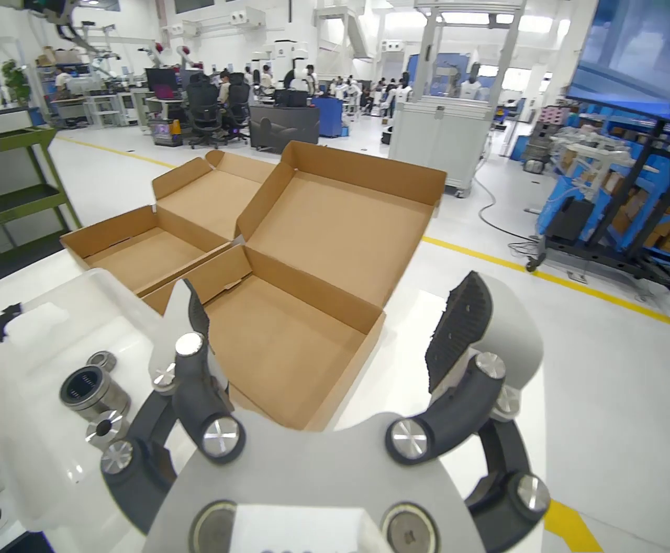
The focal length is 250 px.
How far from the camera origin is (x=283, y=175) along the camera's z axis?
527 millimetres

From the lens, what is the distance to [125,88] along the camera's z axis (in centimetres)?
438.4

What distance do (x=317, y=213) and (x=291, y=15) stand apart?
708.2cm

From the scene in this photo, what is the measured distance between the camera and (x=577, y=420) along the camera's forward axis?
2.946 feet

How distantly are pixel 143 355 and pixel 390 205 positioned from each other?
18.86 inches

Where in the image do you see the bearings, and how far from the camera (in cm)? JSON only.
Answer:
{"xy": [95, 390], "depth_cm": 27.0}

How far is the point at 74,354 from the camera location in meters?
0.376

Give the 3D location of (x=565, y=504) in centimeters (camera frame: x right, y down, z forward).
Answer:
(77.8, 77.0, 68.2)

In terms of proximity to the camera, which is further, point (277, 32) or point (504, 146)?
point (277, 32)

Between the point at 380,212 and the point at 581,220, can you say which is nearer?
the point at 380,212

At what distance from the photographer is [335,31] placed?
5.370m

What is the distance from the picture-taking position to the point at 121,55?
4738 mm

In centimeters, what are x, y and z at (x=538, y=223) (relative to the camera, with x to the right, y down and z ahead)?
(177.7, -35.0, 197.1)

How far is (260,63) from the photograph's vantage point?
131.50 inches

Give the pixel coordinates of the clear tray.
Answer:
[100,288]

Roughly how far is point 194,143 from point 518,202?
452.4 centimetres

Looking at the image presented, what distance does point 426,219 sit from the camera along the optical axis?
0.412m

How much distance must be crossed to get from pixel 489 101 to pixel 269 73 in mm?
2836

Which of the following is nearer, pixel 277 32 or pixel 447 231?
pixel 447 231
